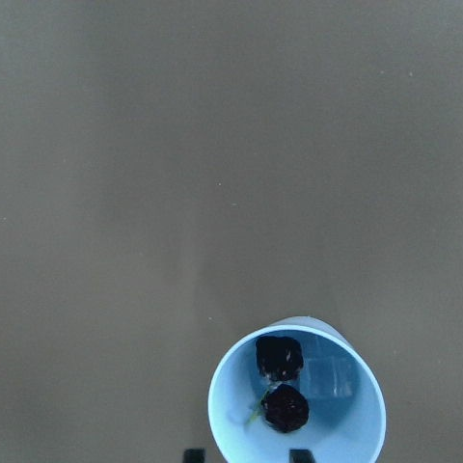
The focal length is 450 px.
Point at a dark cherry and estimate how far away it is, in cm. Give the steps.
Location: (282, 387)
Edges: (269, 424), (300, 394)
Size in pixels = sqrt((300 - 269)^2 + (424 - 394)^2) = 43 px
Actual size: about 2.3 cm
Distance from the camera = focal length * actual size / size in pixels = 450 * 2.3 / 43 = 24.1 cm
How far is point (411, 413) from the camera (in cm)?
25.8
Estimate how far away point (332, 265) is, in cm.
27.1
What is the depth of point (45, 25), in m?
0.328
